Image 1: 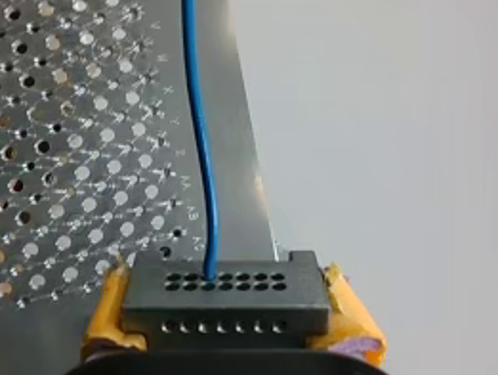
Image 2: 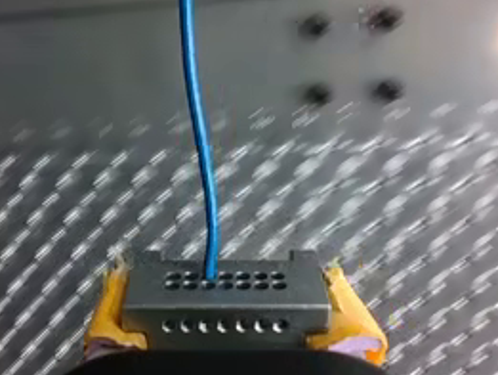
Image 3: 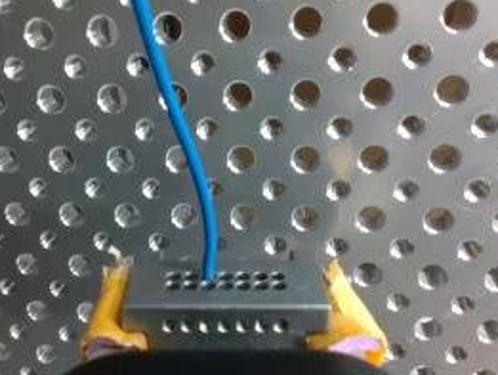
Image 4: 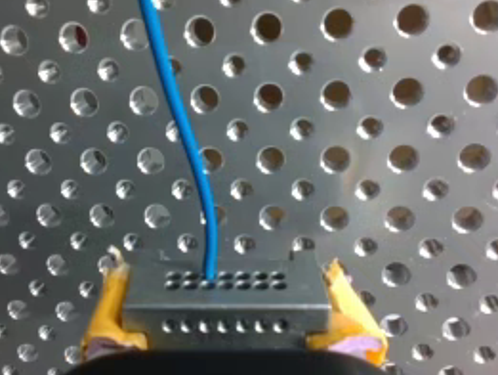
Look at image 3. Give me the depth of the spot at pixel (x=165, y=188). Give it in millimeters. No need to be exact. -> ~188 millimeters
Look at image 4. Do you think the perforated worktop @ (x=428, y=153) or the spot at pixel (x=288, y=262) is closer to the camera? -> the spot at pixel (x=288, y=262)
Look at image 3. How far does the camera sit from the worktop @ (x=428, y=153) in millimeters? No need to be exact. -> ~175 millimeters
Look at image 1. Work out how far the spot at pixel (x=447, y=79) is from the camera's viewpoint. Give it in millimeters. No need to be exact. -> ~442 millimeters
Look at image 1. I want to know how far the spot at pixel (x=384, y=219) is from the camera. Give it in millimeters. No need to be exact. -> ~435 millimeters
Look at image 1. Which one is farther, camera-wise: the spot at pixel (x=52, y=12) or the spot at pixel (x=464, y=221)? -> the spot at pixel (x=464, y=221)
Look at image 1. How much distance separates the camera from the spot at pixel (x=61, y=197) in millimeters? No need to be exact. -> ~349 millimeters
